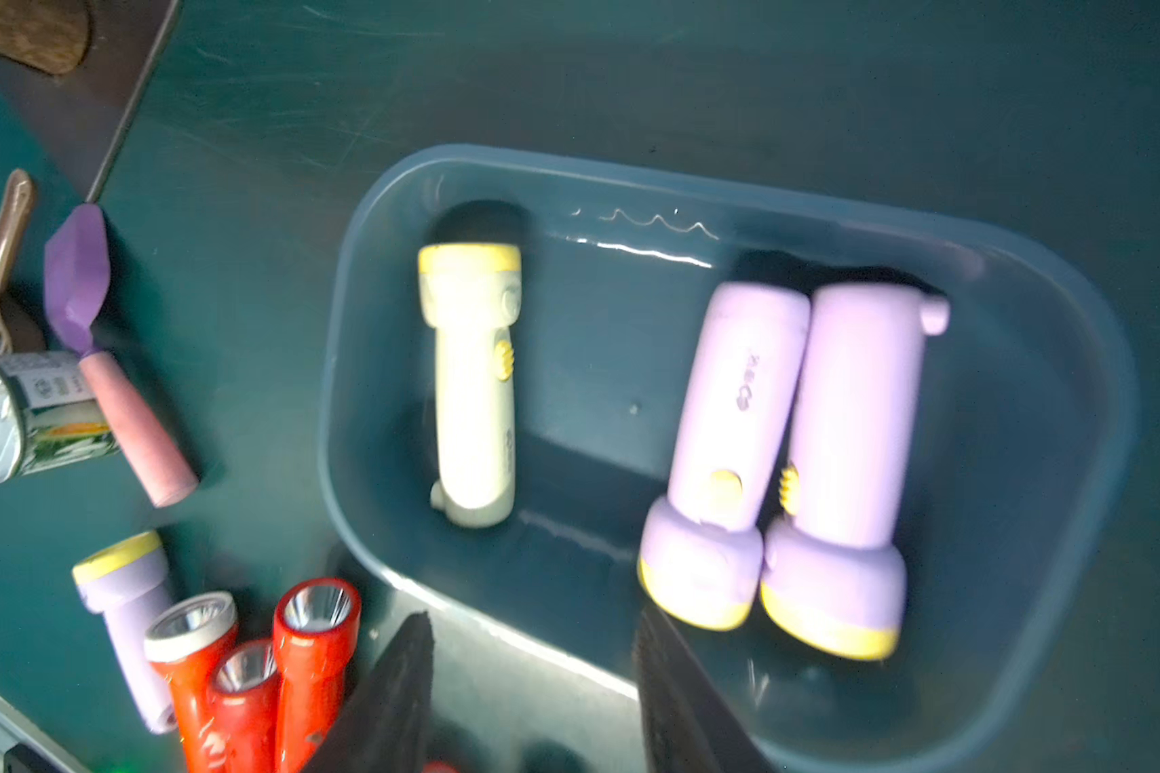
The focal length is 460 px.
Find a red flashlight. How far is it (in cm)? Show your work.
Position in the image: (247, 682)
Edge pixels: (214, 726), (275, 726)
Size in the image = 275 - 214 = 61 px
Actual size ≈ 3.5 cm
Distance = focal length * actual size / size in the image = 460 * 3.5 / 61 = 26.4 cm
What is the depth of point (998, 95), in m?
0.166
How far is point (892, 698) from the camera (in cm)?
15.6
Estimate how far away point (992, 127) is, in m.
0.168
